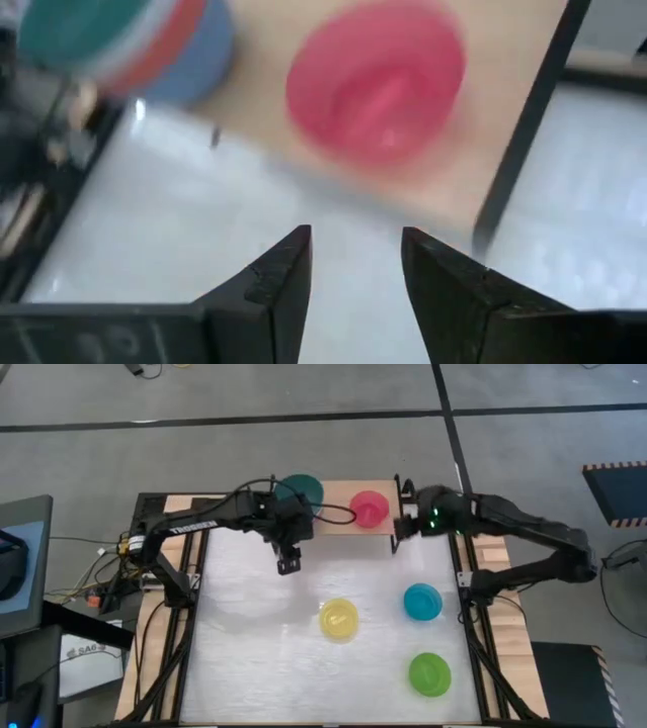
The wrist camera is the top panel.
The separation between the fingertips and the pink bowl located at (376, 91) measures 15.9 cm.
